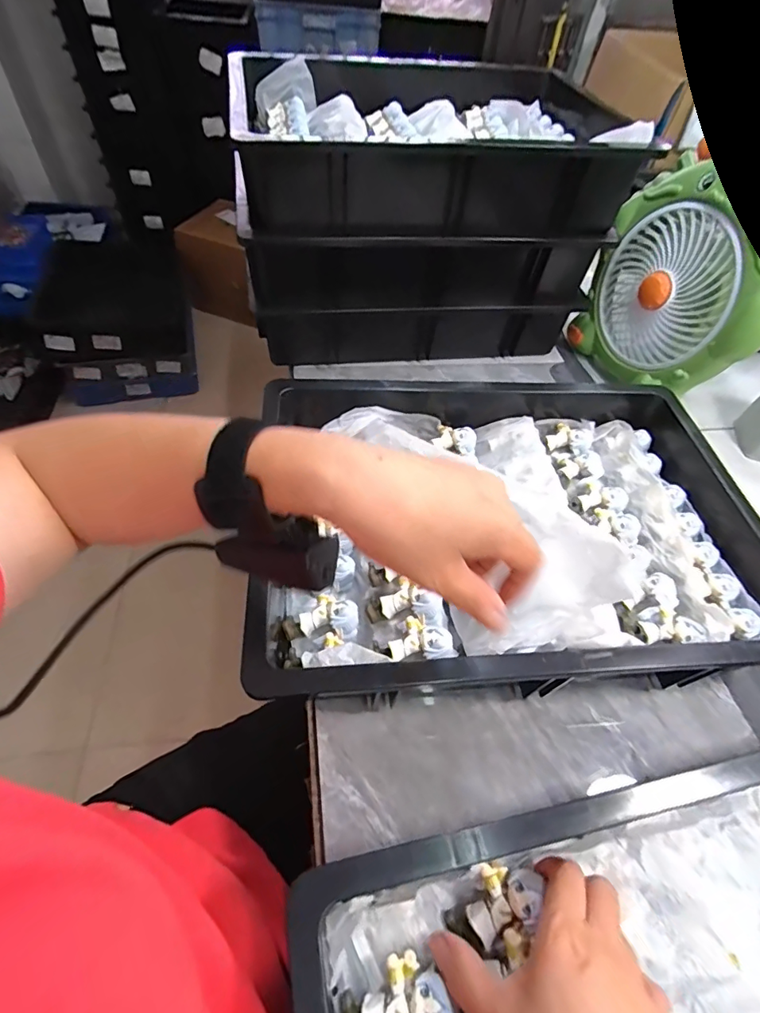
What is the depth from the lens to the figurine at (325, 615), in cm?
40.5
